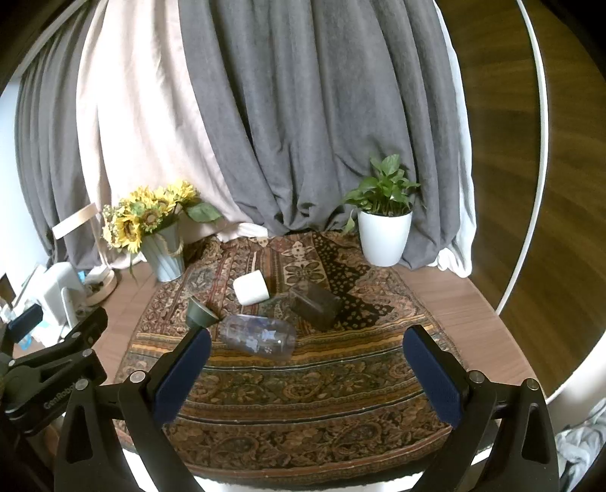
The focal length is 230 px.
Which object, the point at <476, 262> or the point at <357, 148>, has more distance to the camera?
the point at <357, 148>
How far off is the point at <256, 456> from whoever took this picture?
22.5cm
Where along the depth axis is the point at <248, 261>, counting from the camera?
66.4cm
